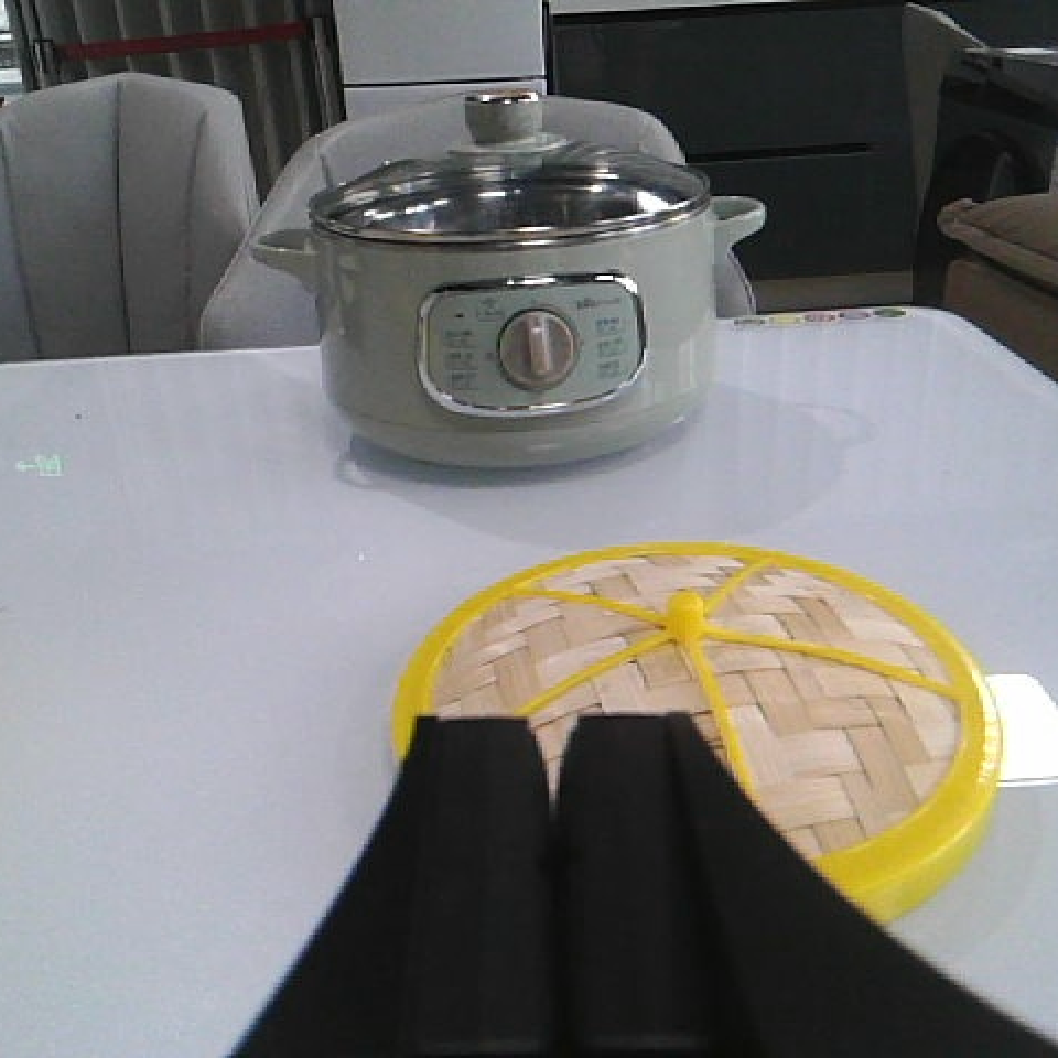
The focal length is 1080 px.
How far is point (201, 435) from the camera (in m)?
0.71
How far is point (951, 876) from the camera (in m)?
0.33
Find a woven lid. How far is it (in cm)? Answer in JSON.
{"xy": [836, 695], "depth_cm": 37.4}
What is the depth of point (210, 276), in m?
1.36
